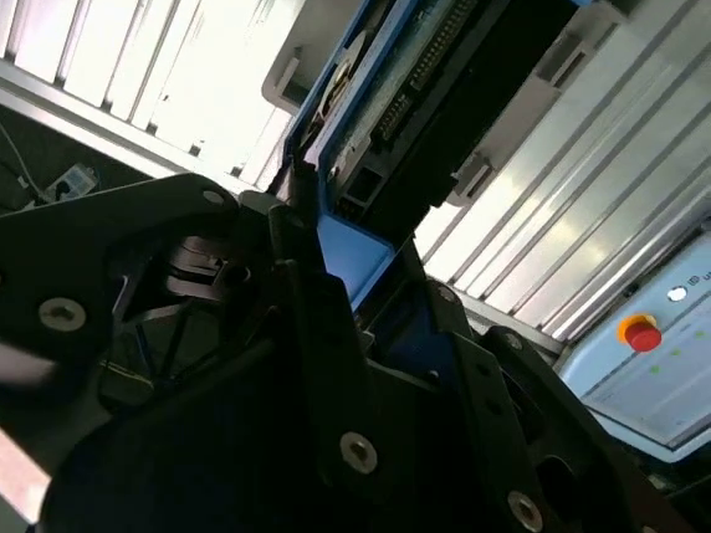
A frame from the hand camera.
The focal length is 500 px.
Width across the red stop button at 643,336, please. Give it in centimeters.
Maybe 3 centimeters.
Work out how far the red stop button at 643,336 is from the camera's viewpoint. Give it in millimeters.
I'd estimate 464 millimeters.
